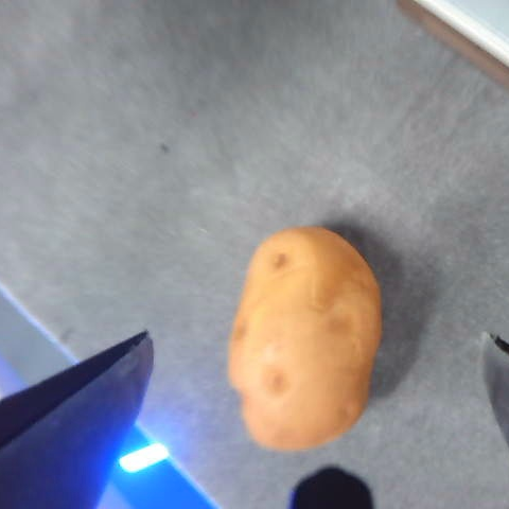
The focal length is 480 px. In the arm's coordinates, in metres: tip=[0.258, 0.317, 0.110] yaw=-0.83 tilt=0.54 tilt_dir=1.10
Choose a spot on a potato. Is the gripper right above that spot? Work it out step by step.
Potato: pixel (304, 337)
Where the gripper would land: (350, 337)
Gap right in the image ≈ -0.016 m
Gap up in the image ≈ 0.000 m
Image right, in the arm's axes = (cos(yaw), sin(yaw)) = (cos(-0.83), sin(-0.83)) = (0.675, -0.738)
Image up, in the arm's axes = (-sin(yaw), cos(yaw)) = (0.738, 0.675)
Move = gap right · image right + gap up · image up = -0.016 · (0.675, -0.738) + 0.000 · (0.738, 0.675) = (-0.011, 0.012) m
Goal = tip + move = (0.258, 0.317) + (-0.011, 0.012) = (0.247, 0.329) m
Length of the move = √((-0.011)² + 0.012²) = 0.016 m
Lined up (within 0.02 m)? 0.016 < 0.02, so yes
